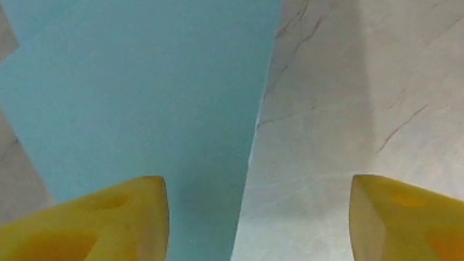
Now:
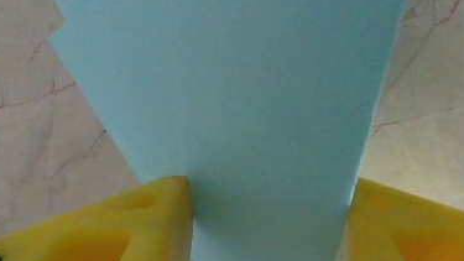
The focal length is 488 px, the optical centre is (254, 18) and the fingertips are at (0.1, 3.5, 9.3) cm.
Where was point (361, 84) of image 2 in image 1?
[254, 92]
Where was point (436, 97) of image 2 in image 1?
[303, 98]
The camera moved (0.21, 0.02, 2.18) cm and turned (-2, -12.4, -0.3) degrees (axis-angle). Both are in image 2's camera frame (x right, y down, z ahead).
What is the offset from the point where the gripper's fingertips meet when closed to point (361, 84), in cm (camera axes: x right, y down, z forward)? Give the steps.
In image 1: (254, 92)
Lens distortion: small
Without the rotation = (254, 92) rotated by (2, 12.4, 0.3) degrees = (361, 76)
Parallax in y = 76 - 84 = -8 px, too small to triangulate
Estimated depth: about 9.9 cm
Right of the camera = (x - centre x) * depth / focal length = (361 - 254) * 9.9 / 488 = 2.2 cm
Down from the camera = (y - centre y) * depth / focal length = (84 - 18) * 9.9 / 488 = 1.3 cm
From the fingertips = (right, down, depth) - fingertips = (2.2, 1.3, 9.9) - (0.1, 3.5, 9.3) = (2.1, -2.2, 0.6) cm
Between the fingers? maybe
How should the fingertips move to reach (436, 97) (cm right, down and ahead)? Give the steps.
In image 1: (303, 98)
Lens distortion: small
Without the rotation = (303, 98) rotated by (2, 12.4, 0.3) degrees = (413, 84)
Parallax in x = 413 - 436 = -23 px
Pixels from centre = 413 - 254 = 159 px
Depth = (focal length * move right - pixels from centre * move ahead) / parallax = (488 * 0.21 - 159 * 2.18) / (-23) = (102.48 - 346.62) / (-23) = -244.14 / (-23) = 10.6 cm
Right of the camera = (x - centre x) * depth / focal length = (436 - 254) * 10.6 / 488 = 4.0 cm
Down from the camera = (y - centre y) * depth / focal length = (97 - 18) * 10.6 / 488 = 1.7 cm
From the fingertips = (right, down, depth) - fingertips = (4.0, 1.7, 10.6) - (0.1, 3.5, 9.3) = (3.9, -1.8, 1.3) cm
Between the fingers? no
